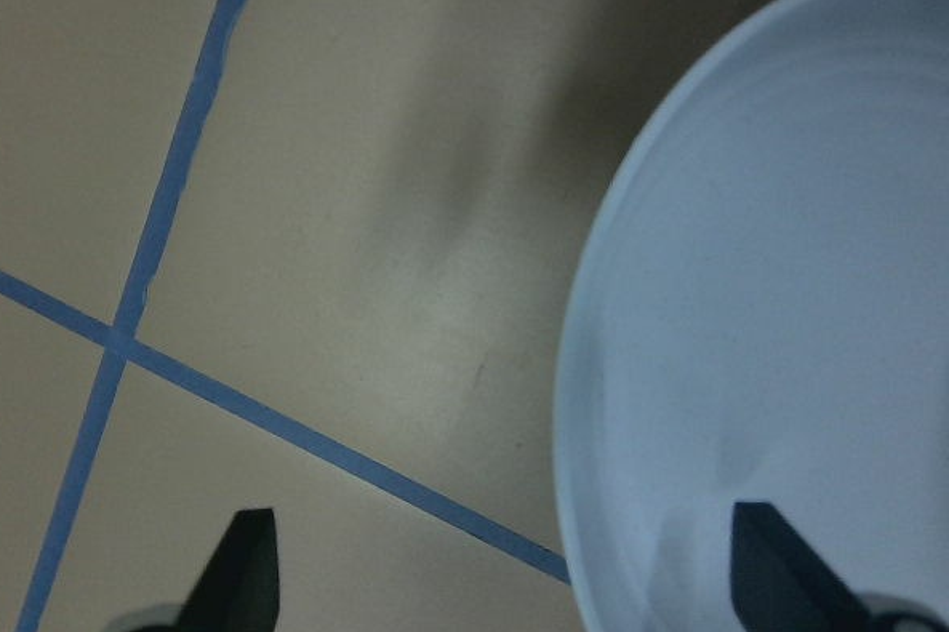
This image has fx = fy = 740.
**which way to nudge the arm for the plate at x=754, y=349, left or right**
right

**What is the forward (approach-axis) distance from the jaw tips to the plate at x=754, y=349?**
0.074 m

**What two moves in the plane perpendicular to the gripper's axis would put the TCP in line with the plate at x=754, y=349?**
right 0.084 m, up 0.020 m

